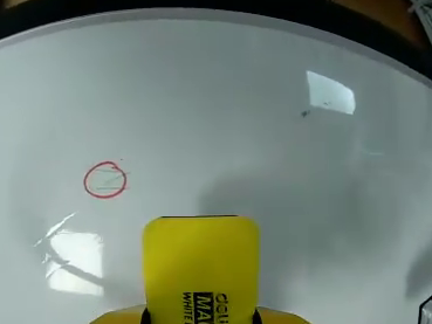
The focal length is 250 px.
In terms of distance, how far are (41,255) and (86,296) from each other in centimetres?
4.9

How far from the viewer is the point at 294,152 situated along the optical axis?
18.0 centimetres

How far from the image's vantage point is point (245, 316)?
0.278 ft

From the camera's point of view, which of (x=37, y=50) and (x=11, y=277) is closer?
(x=11, y=277)

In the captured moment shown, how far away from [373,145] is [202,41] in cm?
17.1

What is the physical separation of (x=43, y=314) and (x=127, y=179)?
138 millimetres

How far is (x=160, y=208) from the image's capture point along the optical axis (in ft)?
0.536

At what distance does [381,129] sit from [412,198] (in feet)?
0.252

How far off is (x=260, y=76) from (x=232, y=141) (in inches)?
2.35

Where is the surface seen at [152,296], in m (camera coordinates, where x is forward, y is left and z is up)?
(0.085, 0.025, -0.053)

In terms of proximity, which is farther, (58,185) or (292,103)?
(292,103)

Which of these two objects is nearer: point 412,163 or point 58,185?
point 58,185

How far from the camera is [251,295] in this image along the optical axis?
0.087 metres

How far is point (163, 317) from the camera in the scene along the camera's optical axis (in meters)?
0.083

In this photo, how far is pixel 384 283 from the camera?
17.1 cm

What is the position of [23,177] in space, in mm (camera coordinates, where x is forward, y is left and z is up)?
(156, 155, -5)

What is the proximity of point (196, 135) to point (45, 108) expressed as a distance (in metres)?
0.131

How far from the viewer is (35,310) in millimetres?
137

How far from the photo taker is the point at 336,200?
17.8 centimetres

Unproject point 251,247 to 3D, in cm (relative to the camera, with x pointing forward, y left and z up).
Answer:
(9.2, -1.4, -3.3)

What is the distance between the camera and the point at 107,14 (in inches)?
7.32
